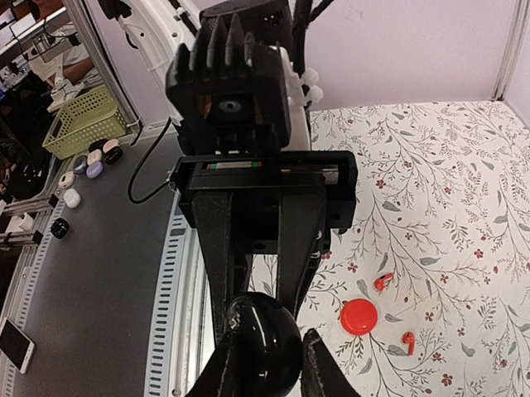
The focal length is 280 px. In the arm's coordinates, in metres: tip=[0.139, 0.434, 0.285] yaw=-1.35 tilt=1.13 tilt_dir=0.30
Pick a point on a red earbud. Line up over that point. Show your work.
Red earbud: at (409, 339)
Where the gripper would land: (306, 374)
Gap right in the image ≈ 0.137 m
Gap up in the image ≈ 0.026 m
Image right, in the arm's axes = (cos(yaw), sin(yaw)) = (cos(-1.35), sin(-1.35)) = (0.219, -0.976)
Image up, in the arm's axes = (-sin(yaw), cos(yaw)) = (0.976, 0.219)
Move = gap right * image right + gap up * image up = 0.137 * (0.219, -0.976) + 0.026 * (0.976, 0.219) = (0.055, -0.128) m
New position = tip + move = (0.139, 0.434) + (0.055, -0.128) = (0.194, 0.306) m
Distance to move = sqrt(0.055^2 + (-0.128)^2) = 0.139 m
Lined up to begin with (within 0.02 m)? 0.139 >= 0.02, so no
